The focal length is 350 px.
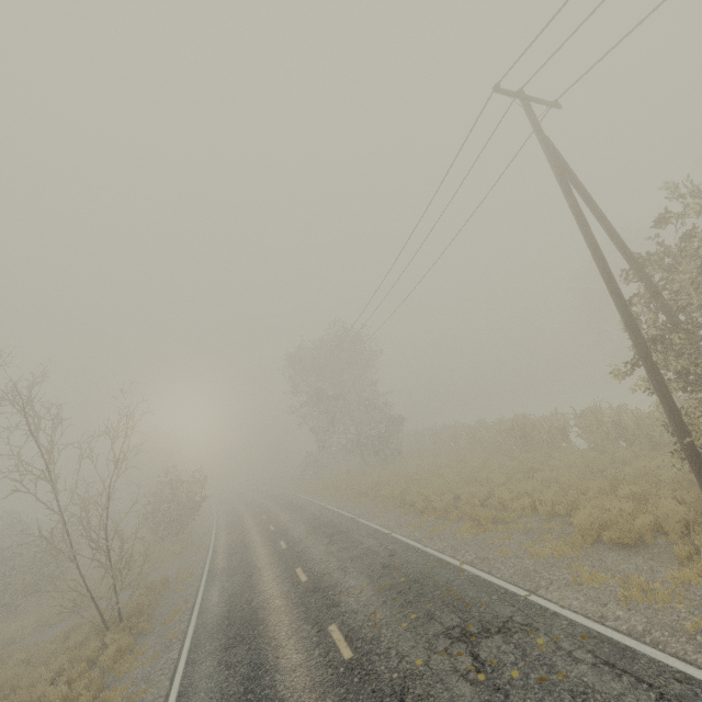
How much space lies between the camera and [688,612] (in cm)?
568

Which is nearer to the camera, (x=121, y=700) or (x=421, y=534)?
(x=121, y=700)

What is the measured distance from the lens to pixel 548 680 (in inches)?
199

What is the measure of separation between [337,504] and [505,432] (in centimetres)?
1151

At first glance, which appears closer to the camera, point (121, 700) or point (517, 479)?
point (121, 700)

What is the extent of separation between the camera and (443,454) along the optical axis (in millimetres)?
25906

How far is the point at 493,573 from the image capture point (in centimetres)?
863

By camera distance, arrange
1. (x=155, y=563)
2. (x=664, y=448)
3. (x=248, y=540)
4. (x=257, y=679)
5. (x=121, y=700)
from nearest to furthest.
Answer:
(x=257, y=679) < (x=121, y=700) < (x=664, y=448) < (x=248, y=540) < (x=155, y=563)

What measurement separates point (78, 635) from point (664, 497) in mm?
21106

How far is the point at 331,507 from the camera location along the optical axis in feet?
71.6

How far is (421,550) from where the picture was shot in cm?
1108

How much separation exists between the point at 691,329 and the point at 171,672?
16099mm

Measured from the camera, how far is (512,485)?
14.2 m

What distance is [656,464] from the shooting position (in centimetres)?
1155

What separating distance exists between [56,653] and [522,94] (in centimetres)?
2411

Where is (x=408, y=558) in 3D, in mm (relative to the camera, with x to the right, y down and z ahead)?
(1751, 6320, 10672)

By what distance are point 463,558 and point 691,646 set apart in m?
5.36

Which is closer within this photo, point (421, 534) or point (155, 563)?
point (421, 534)

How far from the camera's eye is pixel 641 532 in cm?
845

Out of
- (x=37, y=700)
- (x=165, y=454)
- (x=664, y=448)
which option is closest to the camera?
(x=37, y=700)

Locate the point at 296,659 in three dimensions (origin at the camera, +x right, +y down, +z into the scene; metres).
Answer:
(-1.15, 6.57, 7.46)
